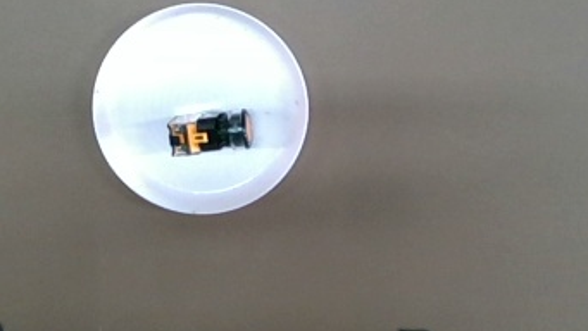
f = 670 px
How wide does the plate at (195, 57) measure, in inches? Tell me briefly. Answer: It's about 7.4 in across.
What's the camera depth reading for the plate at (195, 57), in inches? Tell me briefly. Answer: The camera is 23.1 in from the plate at (195, 57).
